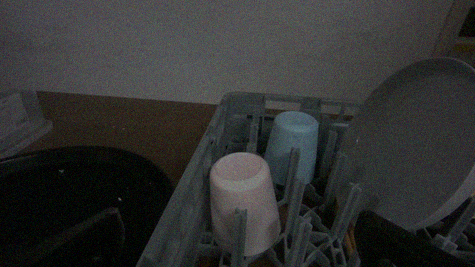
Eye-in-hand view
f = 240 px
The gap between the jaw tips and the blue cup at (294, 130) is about 8.9 inches.
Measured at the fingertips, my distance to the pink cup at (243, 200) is 4.8 inches.
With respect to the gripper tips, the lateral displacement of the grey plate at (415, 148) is 7.2 inches to the right.
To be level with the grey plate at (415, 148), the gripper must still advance 5.6 inches.
